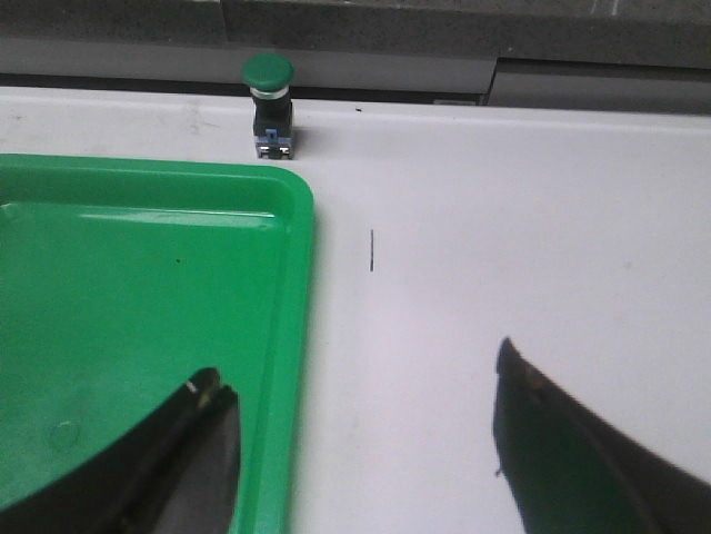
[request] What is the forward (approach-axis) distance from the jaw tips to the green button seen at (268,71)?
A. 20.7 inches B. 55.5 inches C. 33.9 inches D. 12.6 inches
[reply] D
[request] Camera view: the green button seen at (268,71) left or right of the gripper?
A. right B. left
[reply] B
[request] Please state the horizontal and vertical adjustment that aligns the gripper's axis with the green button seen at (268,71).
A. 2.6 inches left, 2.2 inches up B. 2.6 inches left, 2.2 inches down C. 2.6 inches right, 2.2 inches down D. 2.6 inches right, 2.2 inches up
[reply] A
